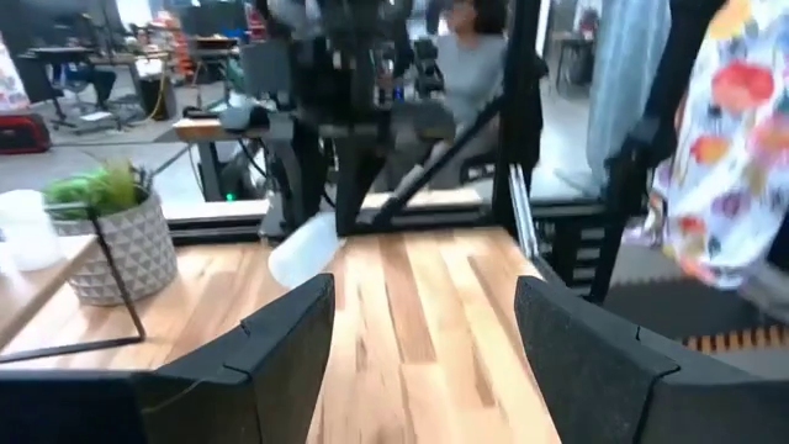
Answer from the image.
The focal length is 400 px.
Q1. To get my fingers lined up with the white bottle seen at (31, 244), which way and how far do I move sideways?
[A] 31.9 centimeters left
[B] 31.9 centimeters right
A1. A

Q2. Suppose you drive the end effector forward by 10 centimeters. Would you still come up short of the white bottle seen at (31, 244)?
[A] Yes
[B] No
A2. A

